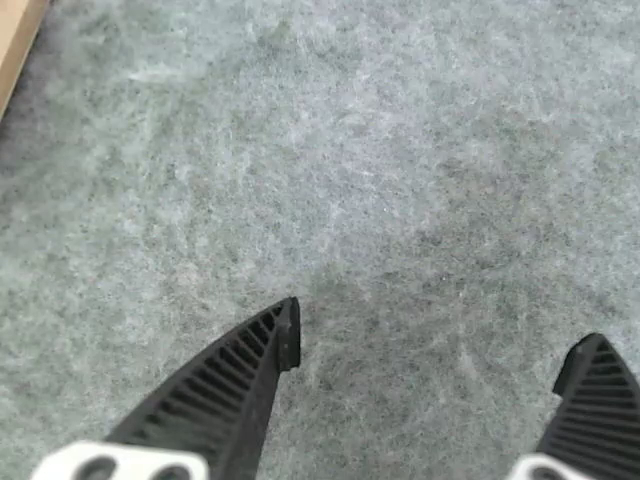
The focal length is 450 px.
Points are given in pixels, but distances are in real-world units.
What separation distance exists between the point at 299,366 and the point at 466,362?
57 mm

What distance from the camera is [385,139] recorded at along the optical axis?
16.6 cm

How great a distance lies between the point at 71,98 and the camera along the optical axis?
155 mm

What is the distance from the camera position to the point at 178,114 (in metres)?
0.16

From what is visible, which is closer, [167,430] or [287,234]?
[167,430]

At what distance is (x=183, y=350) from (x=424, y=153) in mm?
108

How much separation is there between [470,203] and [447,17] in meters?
0.08

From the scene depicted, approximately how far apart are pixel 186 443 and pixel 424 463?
0.295 ft

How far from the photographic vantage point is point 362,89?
0.17m

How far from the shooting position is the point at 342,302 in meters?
0.15

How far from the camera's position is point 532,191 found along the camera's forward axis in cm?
16.9

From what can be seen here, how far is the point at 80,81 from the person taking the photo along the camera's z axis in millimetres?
157

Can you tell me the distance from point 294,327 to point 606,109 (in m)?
0.15

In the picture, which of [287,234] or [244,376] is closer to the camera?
[244,376]

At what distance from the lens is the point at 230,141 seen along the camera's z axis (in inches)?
6.23

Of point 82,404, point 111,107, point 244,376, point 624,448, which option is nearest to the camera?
point 624,448

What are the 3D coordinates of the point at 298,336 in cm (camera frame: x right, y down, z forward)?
(-0.9, 2.7, 12.7)

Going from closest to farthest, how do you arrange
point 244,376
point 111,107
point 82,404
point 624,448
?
point 624,448 → point 244,376 → point 82,404 → point 111,107

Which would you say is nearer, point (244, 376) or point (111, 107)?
point (244, 376)

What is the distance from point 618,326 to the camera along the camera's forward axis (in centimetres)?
16.2

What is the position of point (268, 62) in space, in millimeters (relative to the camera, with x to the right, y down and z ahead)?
(-22, -65, 166)

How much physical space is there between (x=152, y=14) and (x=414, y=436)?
17.3 cm

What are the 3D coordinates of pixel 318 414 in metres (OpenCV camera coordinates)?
(-0.003, 0.055, 0.142)
